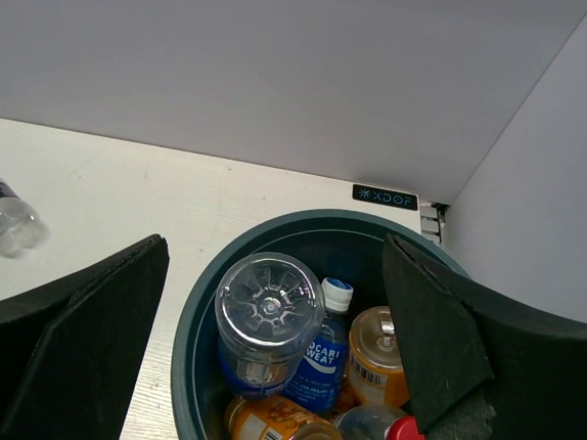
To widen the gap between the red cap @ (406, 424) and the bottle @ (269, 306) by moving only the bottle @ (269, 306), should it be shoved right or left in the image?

Left.

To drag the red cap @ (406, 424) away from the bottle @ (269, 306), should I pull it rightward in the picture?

Yes.

